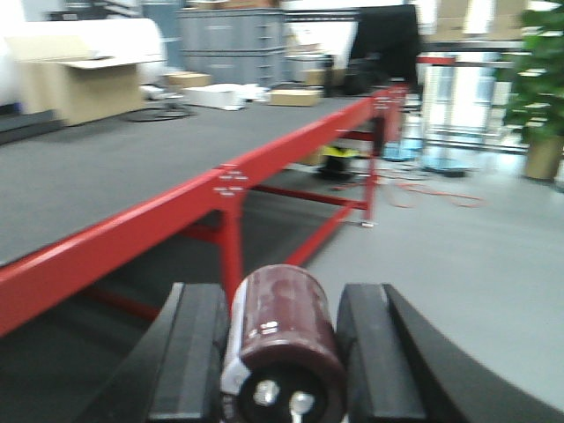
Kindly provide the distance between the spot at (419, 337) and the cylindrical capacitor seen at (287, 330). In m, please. 0.029 meters
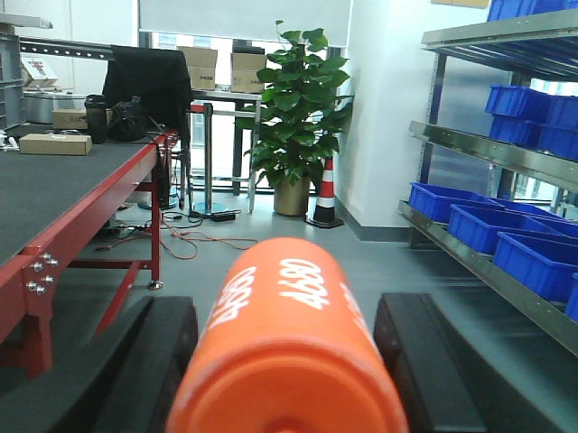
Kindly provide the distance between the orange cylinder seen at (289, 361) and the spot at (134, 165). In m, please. 1.669 meters
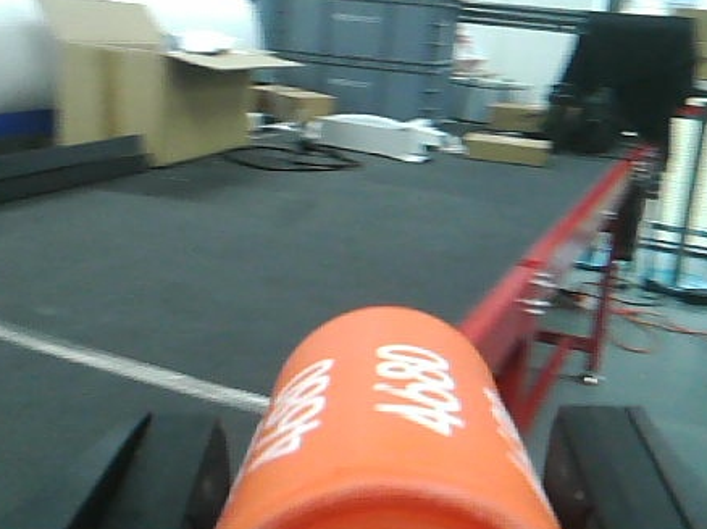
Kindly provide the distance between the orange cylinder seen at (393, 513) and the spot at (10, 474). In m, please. 0.648 meters
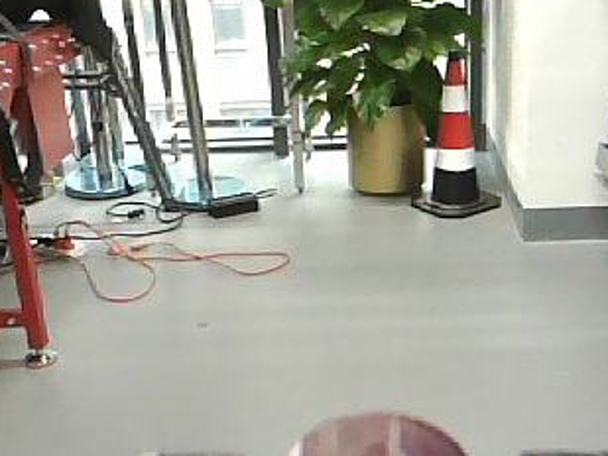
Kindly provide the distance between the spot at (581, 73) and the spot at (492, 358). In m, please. 0.943 meters
